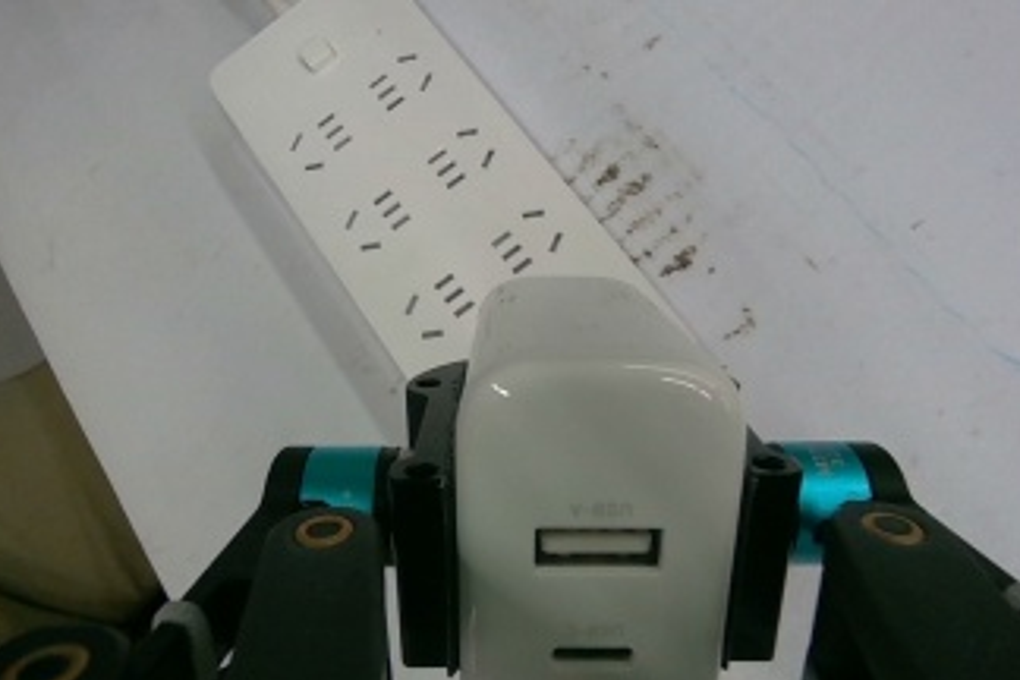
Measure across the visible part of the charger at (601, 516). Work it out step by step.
Physical span ≈ 3.1 cm
Edge pixels: (458, 516), (738, 516)
Span in the image = 738 - 458 = 280 px
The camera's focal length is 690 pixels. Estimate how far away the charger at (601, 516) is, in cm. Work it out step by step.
Distance from the camera = focal length · physical span / span in the image = 690 · 3.1 / 280 = 7.6 cm
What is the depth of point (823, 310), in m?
0.247
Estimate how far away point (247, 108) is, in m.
0.274
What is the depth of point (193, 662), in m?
0.065
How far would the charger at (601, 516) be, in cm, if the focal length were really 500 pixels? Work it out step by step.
Distance from the camera = focal length · physical span / span in the image = 500 · 3.1 / 280 = 5.5 cm
